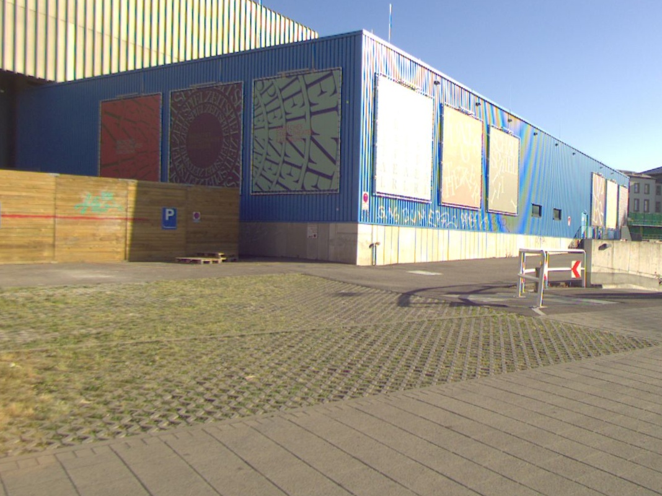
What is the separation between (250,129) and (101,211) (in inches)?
292

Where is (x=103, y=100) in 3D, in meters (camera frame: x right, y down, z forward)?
(-10.45, -6.66, 30.95)

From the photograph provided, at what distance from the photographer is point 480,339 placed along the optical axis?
25.6 feet

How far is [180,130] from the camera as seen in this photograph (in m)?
27.6

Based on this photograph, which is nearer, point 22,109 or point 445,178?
point 445,178

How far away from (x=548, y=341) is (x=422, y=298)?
421 centimetres

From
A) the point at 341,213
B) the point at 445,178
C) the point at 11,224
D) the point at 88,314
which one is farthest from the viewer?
the point at 445,178

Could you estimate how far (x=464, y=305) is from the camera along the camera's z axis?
435 inches

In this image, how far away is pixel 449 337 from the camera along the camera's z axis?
7866mm

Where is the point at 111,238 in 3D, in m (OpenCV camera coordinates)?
(-6.60, -0.29, 20.15)

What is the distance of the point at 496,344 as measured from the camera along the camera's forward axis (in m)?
7.52

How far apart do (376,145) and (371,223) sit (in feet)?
9.24

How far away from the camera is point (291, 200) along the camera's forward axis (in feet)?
78.8

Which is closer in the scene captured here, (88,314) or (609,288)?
(88,314)

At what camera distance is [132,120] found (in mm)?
29607

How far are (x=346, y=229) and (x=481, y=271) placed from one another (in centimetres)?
517

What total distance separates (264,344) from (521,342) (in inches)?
128

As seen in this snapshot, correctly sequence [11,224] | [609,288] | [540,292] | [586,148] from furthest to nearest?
[586,148]
[11,224]
[609,288]
[540,292]

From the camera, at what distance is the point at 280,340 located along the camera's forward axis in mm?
7402

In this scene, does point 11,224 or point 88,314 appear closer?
point 88,314

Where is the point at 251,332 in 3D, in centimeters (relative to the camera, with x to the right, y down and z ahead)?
(-95, 101, 787)

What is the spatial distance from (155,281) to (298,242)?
986cm

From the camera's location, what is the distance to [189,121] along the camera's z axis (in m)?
27.4
